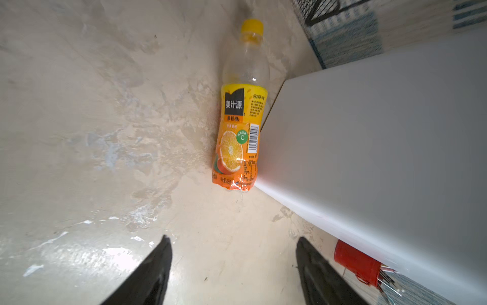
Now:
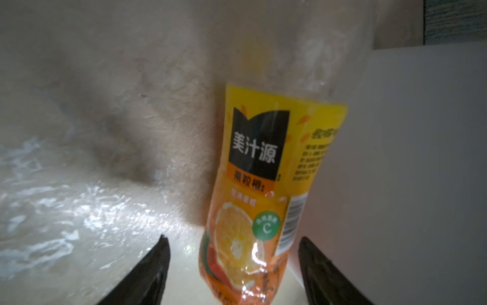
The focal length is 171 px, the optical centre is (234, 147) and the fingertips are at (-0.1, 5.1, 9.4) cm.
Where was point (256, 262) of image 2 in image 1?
[239, 155]
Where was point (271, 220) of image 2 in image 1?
[243, 133]
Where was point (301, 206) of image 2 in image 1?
[256, 131]
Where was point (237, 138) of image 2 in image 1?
[227, 103]
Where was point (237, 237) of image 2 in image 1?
[230, 144]
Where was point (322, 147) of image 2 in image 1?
[258, 102]
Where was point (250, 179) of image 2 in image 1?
[233, 117]
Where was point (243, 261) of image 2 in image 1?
[234, 155]
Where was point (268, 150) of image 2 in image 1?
[238, 103]
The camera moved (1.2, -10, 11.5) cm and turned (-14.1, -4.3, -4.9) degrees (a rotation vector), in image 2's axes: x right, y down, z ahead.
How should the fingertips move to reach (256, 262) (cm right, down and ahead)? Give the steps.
Match in image 1: (239, 155)
Lens distortion: small
Without the rotation = (239, 155) rotated by (14.1, 4.3, 4.9) degrees = (253, 113)
Disparity in y = 113 - 262 = -149 px
Pixels from centre = 113 - 147 = -34 px
Depth = (focal length × move down - pixels from centre × move ahead) / disparity = (171 × (-10) - (-34) × 11.5) / (-149) = (-1710 - (-391)) / (-149) = -1319 / (-149) = 8.9 cm
Right of the camera ≈ 1.1 cm
Down from the camera ≈ 5.6 cm
Offset = (right, down, depth) - fingertips = (1.1, 5.6, 8.9) - (-0.1, 5.1, 9.4) = (1.2, 0.5, -0.5) cm
Would closing now pinch that exact spot? yes
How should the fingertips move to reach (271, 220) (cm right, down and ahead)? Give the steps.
Match in image 1: (243, 133)
Lens distortion: small
Without the rotation = (243, 133) rotated by (14.1, 4.3, 4.9) degrees = (260, 90)
Disparity in y = 90 - 220 = -130 px
Pixels from centre = 90 - 147 = -57 px
Depth = (focal length × move down - pixels from centre × move ahead) / disparity = (171 × (-10) - (-57) × 11.5) / (-130) = (-1710 - (-655.5)) / (-130) = -1054.5 / (-130) = 8.1 cm
Right of the camera ≈ 1.8 cm
Down from the camera ≈ 3.2 cm
Offset = (right, down, depth) - fingertips = (1.8, 3.2, 8.1) - (-0.1, 5.1, 9.4) = (1.9, -1.9, -1.3) cm
Would closing now pinch that exact spot? no
